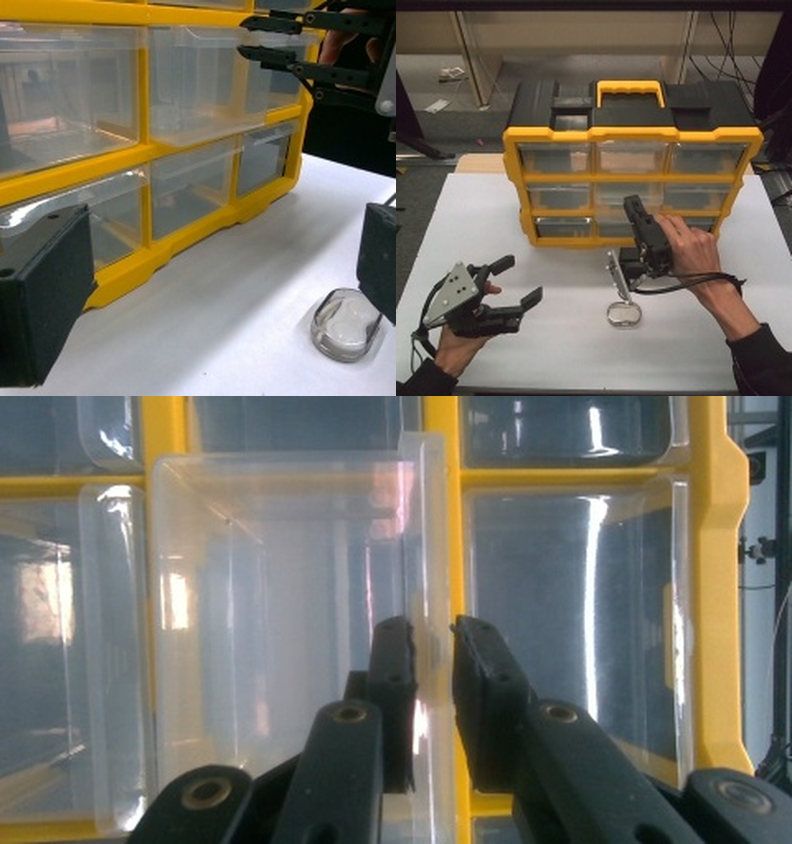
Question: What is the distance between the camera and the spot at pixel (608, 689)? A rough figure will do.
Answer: ~0.16 m

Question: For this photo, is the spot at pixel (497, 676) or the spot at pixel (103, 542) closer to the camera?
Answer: The spot at pixel (497, 676)

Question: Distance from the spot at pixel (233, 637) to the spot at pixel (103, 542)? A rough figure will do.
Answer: ~0.05 m

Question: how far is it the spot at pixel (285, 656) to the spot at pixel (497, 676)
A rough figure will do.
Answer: ~0.08 m

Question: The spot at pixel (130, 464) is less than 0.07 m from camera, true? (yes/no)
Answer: No

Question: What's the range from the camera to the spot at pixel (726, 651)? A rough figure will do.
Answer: ~0.14 m

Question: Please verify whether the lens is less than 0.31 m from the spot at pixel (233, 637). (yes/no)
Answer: Yes

